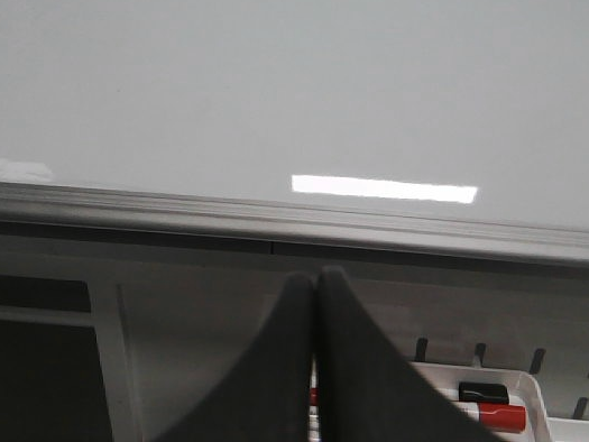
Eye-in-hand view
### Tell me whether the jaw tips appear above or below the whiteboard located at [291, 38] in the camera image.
below

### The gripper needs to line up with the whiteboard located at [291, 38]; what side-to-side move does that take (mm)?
left by 13 millimetres

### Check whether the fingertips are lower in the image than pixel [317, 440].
no

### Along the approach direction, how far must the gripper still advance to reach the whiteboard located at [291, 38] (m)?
around 0.221 metres

